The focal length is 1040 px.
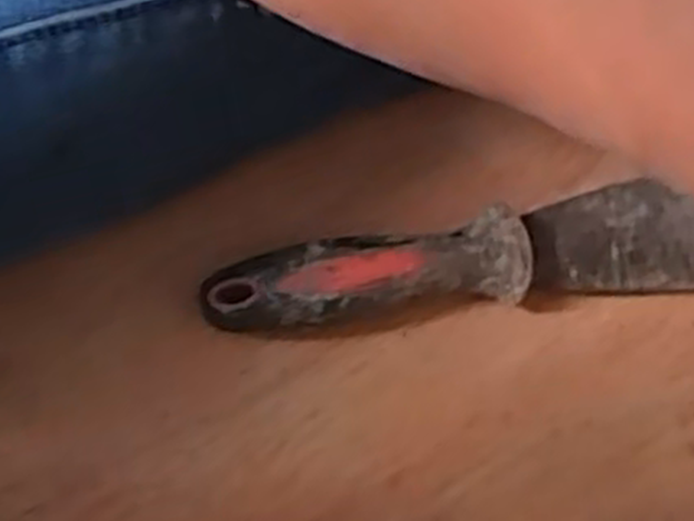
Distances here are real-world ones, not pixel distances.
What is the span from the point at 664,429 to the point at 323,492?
0.130 meters

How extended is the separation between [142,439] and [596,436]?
0.170 metres

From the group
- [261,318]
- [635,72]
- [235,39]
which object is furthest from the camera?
[261,318]

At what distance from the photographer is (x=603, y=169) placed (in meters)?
0.426

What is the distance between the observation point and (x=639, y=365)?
403 millimetres

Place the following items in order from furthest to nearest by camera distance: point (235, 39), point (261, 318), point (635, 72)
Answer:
1. point (261, 318)
2. point (235, 39)
3. point (635, 72)

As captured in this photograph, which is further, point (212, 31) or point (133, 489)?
point (133, 489)

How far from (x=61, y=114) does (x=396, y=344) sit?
15.8 cm

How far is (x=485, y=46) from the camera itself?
11.80 inches

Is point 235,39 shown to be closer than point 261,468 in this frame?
Yes

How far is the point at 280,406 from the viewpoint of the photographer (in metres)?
0.393

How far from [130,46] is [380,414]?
0.544ft

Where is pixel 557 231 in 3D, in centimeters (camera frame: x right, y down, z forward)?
(8.0, -1.1, 40.3)

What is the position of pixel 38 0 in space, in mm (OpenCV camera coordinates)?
(-88, -74, 299)

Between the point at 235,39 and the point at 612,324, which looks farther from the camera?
the point at 612,324

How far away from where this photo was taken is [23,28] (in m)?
0.296

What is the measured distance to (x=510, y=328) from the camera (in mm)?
405

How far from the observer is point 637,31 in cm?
29.7

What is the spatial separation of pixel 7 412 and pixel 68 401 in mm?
23

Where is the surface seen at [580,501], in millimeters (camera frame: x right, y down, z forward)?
(86, 89, 385)

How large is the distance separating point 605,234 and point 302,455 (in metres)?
0.143

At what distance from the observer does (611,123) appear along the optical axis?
30.6 cm

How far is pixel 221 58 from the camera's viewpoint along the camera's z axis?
1.093 ft
